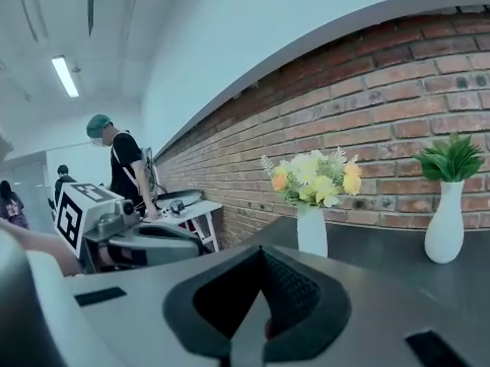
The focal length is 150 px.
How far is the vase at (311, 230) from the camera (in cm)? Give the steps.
True span ≈ 6.8 cm
Edge pixels: (297, 230), (326, 230)
Span in pixels = 326 - 297 = 29 px
Distance from the camera = focal length · true span / span in pixels = 150 · 6.8 / 29 = 35.2 cm
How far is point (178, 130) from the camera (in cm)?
125.0
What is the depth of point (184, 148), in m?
1.601
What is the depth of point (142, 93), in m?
2.850
